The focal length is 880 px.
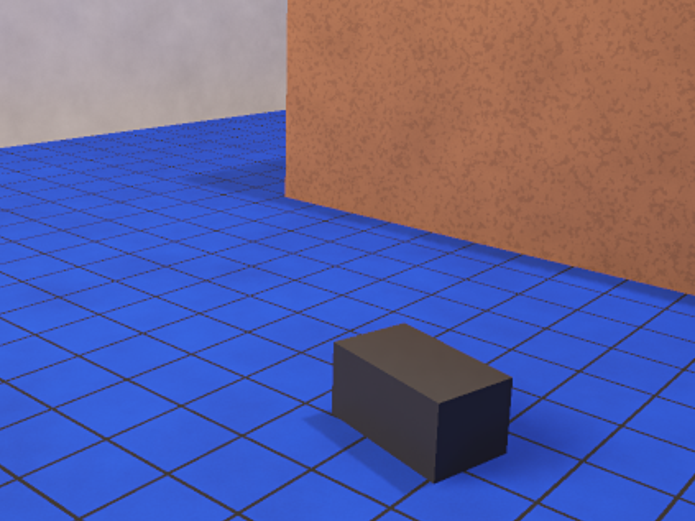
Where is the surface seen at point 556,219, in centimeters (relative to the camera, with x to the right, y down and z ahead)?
(12.4, -2.4, 51.9)

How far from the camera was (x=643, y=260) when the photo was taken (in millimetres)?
490

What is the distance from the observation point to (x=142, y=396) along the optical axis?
1.148ft

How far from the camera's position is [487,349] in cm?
40.1

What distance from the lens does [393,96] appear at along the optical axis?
22.58 inches

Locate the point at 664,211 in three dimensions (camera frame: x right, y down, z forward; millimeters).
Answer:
(173, -27, 475)

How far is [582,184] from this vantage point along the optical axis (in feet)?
1.649

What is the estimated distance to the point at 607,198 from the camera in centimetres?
49.5

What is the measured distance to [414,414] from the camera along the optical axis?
0.298m

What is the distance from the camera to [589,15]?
477 millimetres

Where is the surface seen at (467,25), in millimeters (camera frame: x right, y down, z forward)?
(73, -143, 526)

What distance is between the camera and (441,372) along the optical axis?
30.8 centimetres
